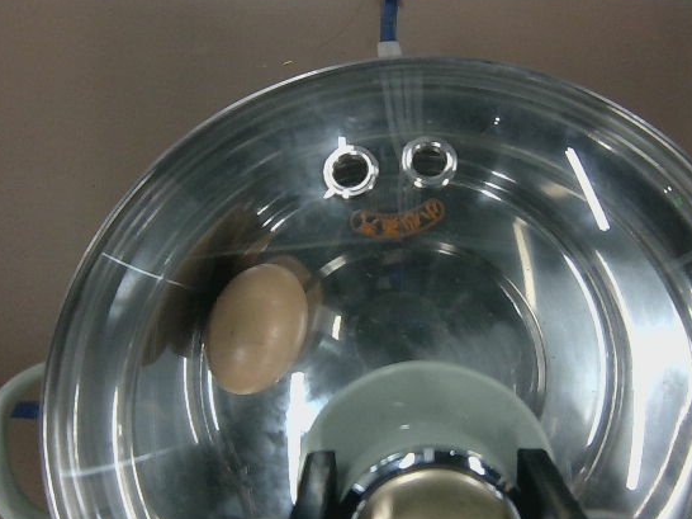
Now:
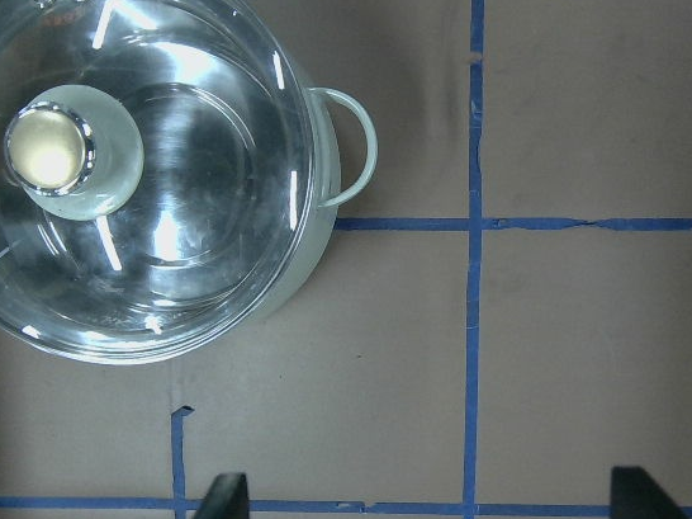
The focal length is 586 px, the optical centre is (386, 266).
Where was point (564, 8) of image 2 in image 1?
out of view
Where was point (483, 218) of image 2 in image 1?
out of view
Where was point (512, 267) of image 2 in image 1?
out of view
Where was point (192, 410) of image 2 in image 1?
out of view
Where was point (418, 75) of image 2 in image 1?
out of view
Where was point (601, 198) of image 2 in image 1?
out of view
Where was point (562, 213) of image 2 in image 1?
out of view
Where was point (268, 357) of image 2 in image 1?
out of view
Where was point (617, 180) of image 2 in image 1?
out of view
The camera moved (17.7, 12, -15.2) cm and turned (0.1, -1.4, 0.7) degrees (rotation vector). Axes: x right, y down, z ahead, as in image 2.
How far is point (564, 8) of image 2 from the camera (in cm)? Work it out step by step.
In image 1: out of view, so can't triangulate
Depth by eye ~ 45.1 cm
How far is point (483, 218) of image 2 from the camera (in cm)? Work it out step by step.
In image 1: out of view, so can't triangulate
Depth by eye ~ 46.7 cm
